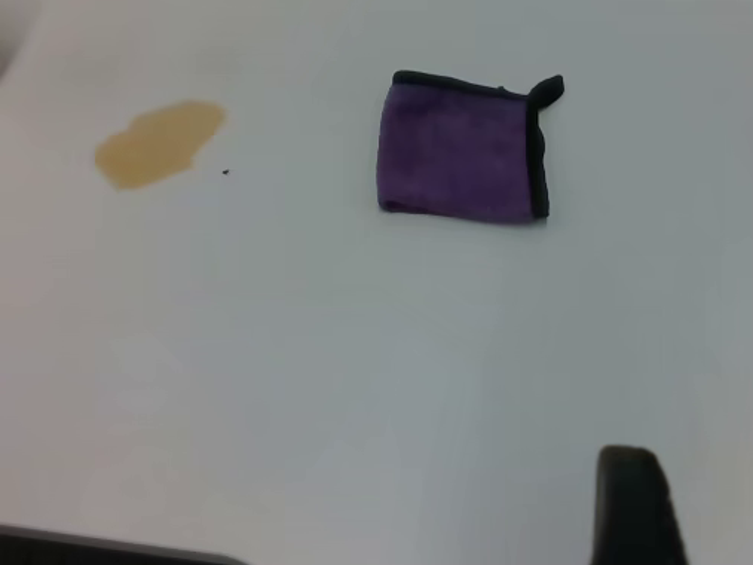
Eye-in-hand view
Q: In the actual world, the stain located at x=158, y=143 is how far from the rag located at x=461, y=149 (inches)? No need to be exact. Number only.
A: 8
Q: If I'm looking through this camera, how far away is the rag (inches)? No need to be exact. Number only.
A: 24
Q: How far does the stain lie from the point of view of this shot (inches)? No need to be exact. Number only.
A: 24
